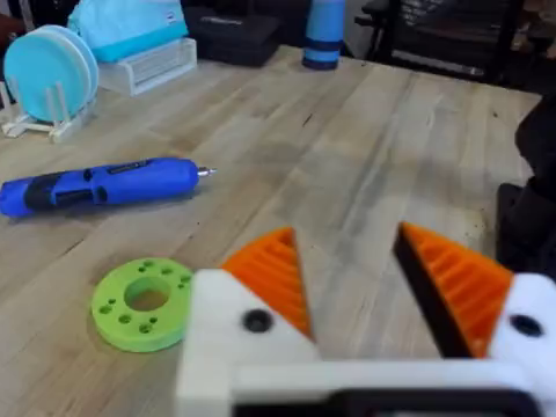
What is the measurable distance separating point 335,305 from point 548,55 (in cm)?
170.1

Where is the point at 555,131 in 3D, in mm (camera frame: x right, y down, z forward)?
(229, -64, 367)

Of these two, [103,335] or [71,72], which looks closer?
[103,335]

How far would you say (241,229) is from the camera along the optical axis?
0.44 meters

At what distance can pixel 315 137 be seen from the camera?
62.5 cm

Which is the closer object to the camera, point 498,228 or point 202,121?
point 498,228

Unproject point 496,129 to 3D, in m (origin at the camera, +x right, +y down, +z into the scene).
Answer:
(0.343, -0.125, 0.694)

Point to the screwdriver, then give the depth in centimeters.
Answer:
[101,187], 42.7 centimeters

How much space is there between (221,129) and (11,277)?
35.2cm

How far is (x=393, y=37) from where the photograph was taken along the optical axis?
172.9 centimetres

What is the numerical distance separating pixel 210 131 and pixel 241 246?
0.25 meters

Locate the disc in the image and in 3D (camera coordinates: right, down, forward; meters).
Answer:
(144, 304), at (-0.114, 0.081, 0.349)

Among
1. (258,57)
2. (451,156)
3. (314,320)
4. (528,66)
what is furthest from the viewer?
(528,66)

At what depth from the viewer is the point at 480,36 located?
1.77m

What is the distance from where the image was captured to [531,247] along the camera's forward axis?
16.78 inches

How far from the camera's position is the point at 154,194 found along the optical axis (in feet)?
1.48

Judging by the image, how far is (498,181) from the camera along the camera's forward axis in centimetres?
56.9

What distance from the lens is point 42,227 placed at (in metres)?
0.42

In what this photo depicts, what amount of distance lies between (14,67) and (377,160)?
1.664 ft
